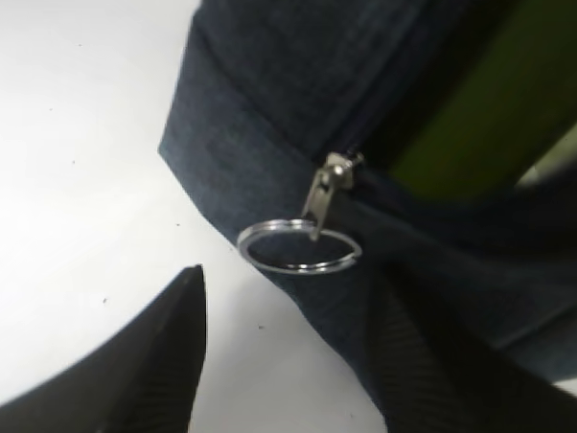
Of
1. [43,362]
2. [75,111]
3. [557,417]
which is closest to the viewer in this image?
[557,417]

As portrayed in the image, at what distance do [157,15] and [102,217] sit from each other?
0.121 meters

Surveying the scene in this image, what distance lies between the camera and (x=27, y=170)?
20.4 centimetres

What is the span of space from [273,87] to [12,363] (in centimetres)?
14.4

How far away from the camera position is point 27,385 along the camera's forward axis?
16.6 cm

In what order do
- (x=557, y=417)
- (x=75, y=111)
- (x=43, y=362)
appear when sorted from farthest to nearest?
(x=75, y=111), (x=43, y=362), (x=557, y=417)

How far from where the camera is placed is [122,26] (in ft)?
0.802

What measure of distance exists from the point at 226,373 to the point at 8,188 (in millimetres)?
121

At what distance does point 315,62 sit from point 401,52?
15 mm

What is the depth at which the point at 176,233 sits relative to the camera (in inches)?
7.58

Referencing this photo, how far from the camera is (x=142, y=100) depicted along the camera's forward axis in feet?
0.731

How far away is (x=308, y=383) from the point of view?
168 millimetres

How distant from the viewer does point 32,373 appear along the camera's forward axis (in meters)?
0.167

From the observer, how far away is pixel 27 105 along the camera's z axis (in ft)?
0.718

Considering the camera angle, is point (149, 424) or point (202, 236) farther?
point (202, 236)

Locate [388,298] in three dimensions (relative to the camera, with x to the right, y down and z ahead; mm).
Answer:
(22, 18, 102)

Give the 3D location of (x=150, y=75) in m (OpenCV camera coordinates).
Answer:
(-0.068, -0.070, 0.230)

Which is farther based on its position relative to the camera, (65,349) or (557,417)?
(65,349)

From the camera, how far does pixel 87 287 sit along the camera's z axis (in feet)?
0.596

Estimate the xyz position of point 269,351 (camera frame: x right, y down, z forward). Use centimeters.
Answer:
(-0.7, 4.9, 17.2)

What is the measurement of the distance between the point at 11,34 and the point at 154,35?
2.84 inches

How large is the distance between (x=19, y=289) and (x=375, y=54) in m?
0.165

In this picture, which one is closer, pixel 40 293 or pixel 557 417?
pixel 557 417
